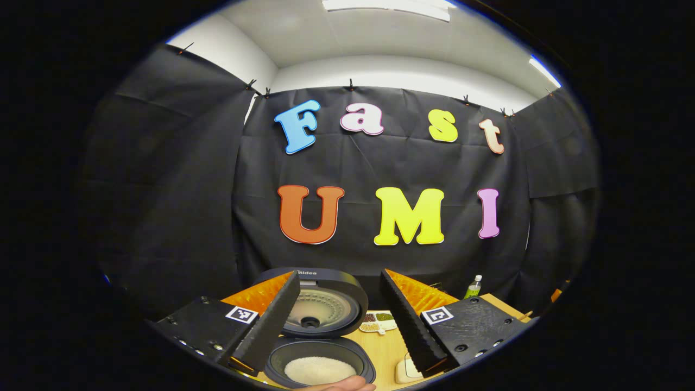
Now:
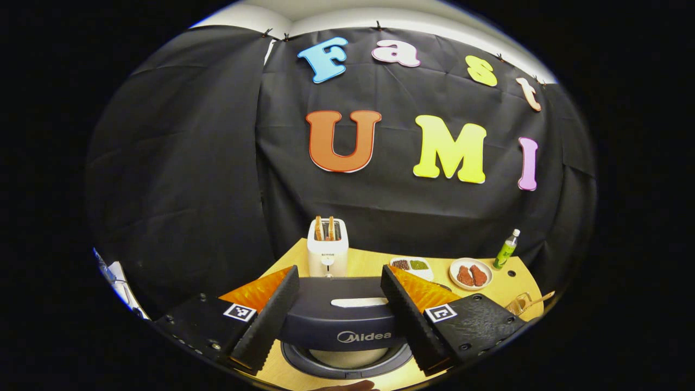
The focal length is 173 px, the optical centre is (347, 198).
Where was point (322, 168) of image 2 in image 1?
[291, 240]
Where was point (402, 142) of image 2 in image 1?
[363, 215]
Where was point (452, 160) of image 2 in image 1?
[410, 227]
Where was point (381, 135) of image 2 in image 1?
[344, 210]
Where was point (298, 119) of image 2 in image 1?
[271, 191]
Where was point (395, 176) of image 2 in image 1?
[357, 245]
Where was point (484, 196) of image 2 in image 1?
[445, 253]
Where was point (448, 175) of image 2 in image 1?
[407, 241]
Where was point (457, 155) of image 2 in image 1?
[415, 221]
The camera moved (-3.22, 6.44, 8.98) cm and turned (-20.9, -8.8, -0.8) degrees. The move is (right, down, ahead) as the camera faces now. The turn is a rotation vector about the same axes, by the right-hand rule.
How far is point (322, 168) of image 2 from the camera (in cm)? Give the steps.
In image 1: (291, 240)
Lens distortion: too large to triangulate
Depth by eye ~ 70.5 cm
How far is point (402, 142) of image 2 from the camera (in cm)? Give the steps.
In image 1: (363, 215)
Lens distortion: too large to triangulate
Depth by eye ~ 62.2 cm
